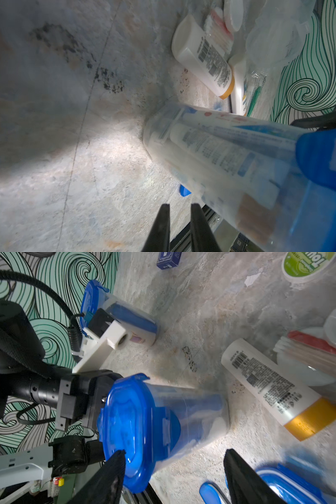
Relative to the gripper, how far over to the left or right is the tumbler seen at 210,152? Use a full sentence.
Answer:
Lining my fingers up with the tumbler seen at 210,152 takes a sideways move of 0.8 inches to the right.
By how much should the gripper move forward to bring its tips level with the tumbler seen at 210,152? Use a full sentence.
Answer:
Ignoring sideways offset, the tumbler seen at 210,152 is ahead of the fingertips along the gripper's pointing direction by 0.5 inches.
In the wrist cam, what up/down offset separates the end effector's pointing axis from the tumbler seen at 210,152? Use a full sentence.
Answer:
Aligning the fingers with the tumbler seen at 210,152, as seen in the wrist camera, takes a vertical move of 1.3 inches up.
